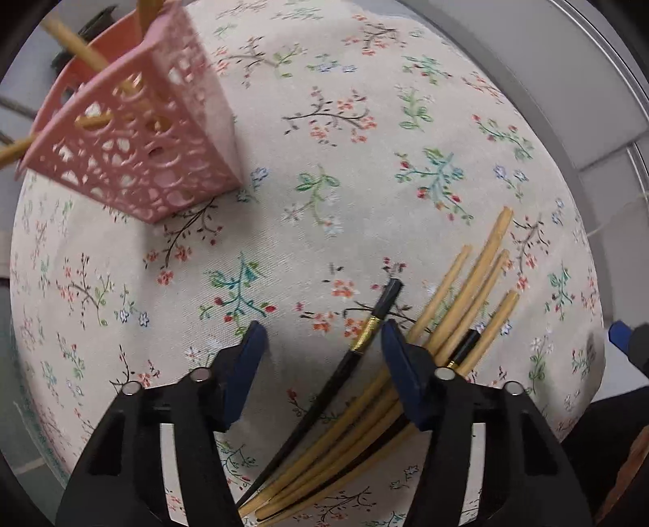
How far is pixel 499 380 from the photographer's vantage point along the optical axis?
11.7 centimetres

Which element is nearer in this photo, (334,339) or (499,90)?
(334,339)

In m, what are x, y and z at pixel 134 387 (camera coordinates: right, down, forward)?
(-0.067, 0.043, 0.061)

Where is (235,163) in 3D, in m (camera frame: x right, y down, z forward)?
(-0.048, -0.054, 0.120)

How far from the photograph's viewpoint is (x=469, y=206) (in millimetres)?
128

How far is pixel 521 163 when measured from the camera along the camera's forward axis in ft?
0.422

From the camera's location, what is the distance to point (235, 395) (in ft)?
0.247

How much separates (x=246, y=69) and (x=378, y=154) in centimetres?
12.0

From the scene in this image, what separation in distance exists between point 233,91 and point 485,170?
0.180 meters

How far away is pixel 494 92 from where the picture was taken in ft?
0.452

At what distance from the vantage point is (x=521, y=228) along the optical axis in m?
0.127

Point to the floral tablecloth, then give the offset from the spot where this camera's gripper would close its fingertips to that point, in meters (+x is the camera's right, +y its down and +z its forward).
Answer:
(325, 170), offset (0.001, -0.086, -0.001)

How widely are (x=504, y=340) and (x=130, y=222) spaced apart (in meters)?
0.251

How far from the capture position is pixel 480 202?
0.128 m

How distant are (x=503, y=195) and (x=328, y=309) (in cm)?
13.3

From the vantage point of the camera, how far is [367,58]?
140mm

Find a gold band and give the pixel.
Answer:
(367, 328)
